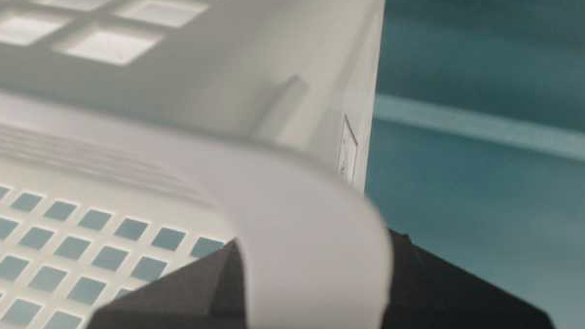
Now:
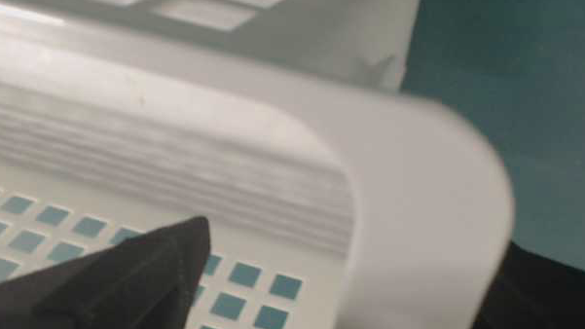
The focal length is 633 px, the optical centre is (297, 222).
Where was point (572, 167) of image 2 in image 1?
out of view
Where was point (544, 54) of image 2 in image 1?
out of view
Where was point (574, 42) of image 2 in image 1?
out of view
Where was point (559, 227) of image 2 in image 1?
out of view
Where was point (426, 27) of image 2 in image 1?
out of view
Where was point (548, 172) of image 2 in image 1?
[578, 17]
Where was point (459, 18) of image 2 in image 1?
out of view
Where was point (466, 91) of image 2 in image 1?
out of view
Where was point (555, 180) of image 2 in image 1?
[583, 23]
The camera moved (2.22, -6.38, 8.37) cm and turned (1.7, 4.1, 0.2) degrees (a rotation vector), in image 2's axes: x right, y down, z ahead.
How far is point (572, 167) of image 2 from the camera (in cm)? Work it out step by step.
In image 1: out of view, so can't triangulate
Estimated depth ≈ 19.0 cm
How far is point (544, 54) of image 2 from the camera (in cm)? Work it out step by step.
In image 1: out of view, so can't triangulate
Estimated depth ≈ 17.4 cm
